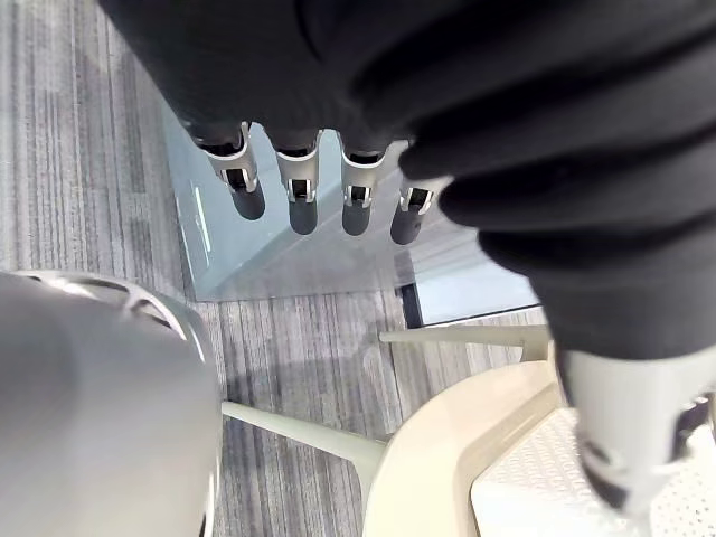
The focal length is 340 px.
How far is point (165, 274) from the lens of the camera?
1.902 ft

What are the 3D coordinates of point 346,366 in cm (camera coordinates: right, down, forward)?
(-4.5, 19.6, 75.6)

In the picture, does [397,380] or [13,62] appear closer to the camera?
[13,62]

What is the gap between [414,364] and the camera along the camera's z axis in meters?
0.858

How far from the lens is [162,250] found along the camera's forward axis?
0.584 m

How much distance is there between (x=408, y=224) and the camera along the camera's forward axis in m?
0.174

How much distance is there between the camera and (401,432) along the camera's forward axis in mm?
296

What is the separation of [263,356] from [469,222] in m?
0.648

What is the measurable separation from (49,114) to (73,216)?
167 mm

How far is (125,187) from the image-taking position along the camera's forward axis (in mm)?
568

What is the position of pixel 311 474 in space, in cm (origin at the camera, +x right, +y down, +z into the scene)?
(-10.7, 38.5, 66.8)

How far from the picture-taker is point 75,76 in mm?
556

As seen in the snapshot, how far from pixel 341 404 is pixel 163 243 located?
46.6 centimetres

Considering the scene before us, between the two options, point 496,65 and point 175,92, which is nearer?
point 496,65

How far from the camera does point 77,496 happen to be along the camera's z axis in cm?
12.8

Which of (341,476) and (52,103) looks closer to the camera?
(52,103)

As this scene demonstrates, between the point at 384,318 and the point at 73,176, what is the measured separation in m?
0.640
